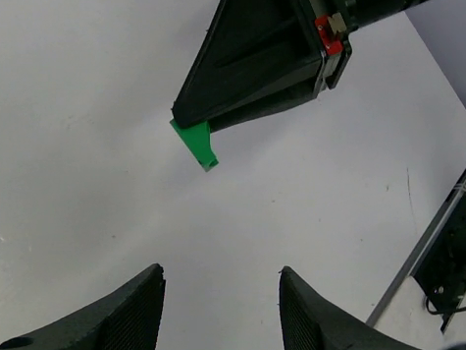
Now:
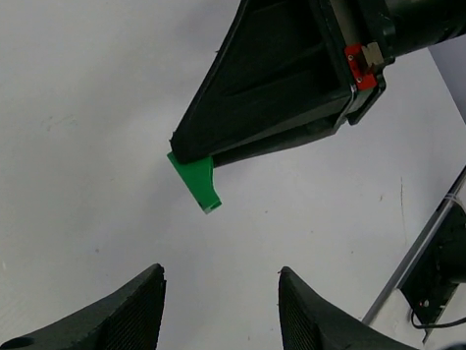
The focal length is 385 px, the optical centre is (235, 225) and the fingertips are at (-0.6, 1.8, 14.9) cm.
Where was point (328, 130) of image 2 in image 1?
[309, 94]
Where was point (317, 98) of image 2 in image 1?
[293, 64]
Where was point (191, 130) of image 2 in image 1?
[189, 98]
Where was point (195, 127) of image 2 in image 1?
[192, 96]
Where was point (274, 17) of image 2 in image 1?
out of view
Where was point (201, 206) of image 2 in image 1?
[201, 164]
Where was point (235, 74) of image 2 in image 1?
[224, 48]
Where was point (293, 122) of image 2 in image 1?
[275, 86]
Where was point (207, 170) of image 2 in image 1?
[205, 133]
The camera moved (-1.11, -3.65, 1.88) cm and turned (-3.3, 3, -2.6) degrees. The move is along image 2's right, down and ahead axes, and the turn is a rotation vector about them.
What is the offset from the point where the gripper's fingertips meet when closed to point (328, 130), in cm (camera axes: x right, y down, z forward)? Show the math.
In image 1: (309, 94)
Lens distortion: small
Without the rotation = (309, 94) rotated by (3.3, -3, 2.6) degrees = (296, 73)
Parallax in y = 73 - 130 = -57 px
Pixels from centre = 73 - 225 = -152 px
Depth = (focal length * move down - pixels from centre * move ahead) / parallax = (385 * (-3.65) - (-152) * 1.88) / (-57) = (-1405.25 - (-285.76)) / (-57) = -1119.49 / (-57) = 19.6 cm
Right of the camera = (x - centre x) * depth / focal length = (328 - 235) * 19.6 / 385 = 4.7 cm
Down from the camera = (y - centre y) * depth / focal length = (130 - 225) * 19.6 / 385 = -4.8 cm
From the fingertips = (right, down, depth) - fingertips = (4.7, -4.8, 19.6) - (-0.6, 1.8, 14.9) = (5.3, -6.6, 4.7) cm
If I closed now, would that point be between the fingertips? no
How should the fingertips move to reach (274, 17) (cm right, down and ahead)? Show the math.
In image 1: out of view, so can't triangulate
Depth by eye ≈ 17.0 cm
Right of the camera = (x - centre x) * depth / focal length = (274 - 235) * 17.0 / 385 = 1.7 cm
Down from the camera = (y - centre y) * depth / focal length = (17 - 225) * 17.0 / 385 = -9.2 cm
From the fingertips = (right, down, depth) - fingertips = (1.7, -9.2, 17.0) - (-0.6, 1.8, 14.9) = (2.3, -11.0, 2.1) cm
If I closed now, would that point be between the fingertips? no
